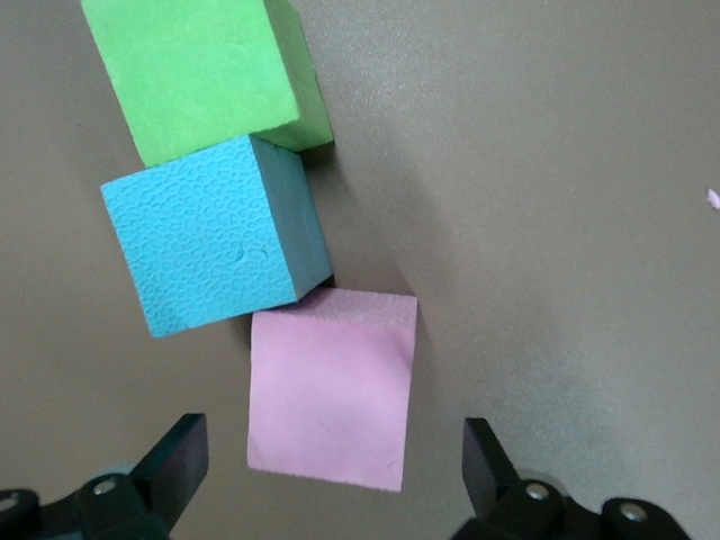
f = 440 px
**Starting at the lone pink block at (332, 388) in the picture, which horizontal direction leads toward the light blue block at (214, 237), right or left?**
Left.

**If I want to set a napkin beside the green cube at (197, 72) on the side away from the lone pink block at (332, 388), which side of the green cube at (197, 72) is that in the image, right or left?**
Left.

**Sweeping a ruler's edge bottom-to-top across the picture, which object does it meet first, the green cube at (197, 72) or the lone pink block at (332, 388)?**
The lone pink block.

